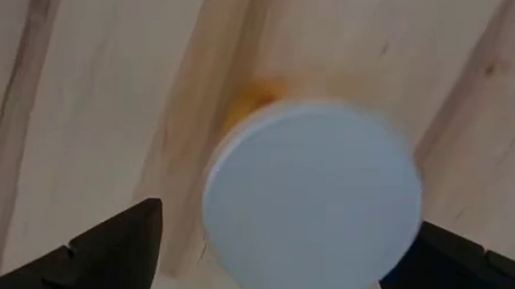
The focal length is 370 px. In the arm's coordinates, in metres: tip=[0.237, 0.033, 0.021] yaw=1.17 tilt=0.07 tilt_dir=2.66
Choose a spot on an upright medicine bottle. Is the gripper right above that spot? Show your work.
Upright medicine bottle: at (313, 202)
Going straight down, the gripper lands at: (271, 221)
Gap right in the picture ≈ 0.006 m
Gap up in the picture ≈ 0.018 m
Picture right, in the arm's axes = (cos(yaw), sin(yaw)) = (cos(1.17), sin(1.17)) = (0.390, 0.921)
Picture up, in the arm's axes = (-sin(yaw), cos(yaw)) = (-0.921, 0.390)
Move = gap right * picture right + gap up * picture up = 0.006 * (0.390, 0.921) + 0.018 * (-0.921, 0.390) = (-0.014, 0.013) m
Target = tip + move = (0.237, 0.033) + (-0.014, 0.013) = (0.223, 0.046) m
Distance to move = sqrt((-0.014)^2 + 0.013^2) = 0.019 m
Lined up (within 0.02 m)? 0.019 < 0.02, so yes
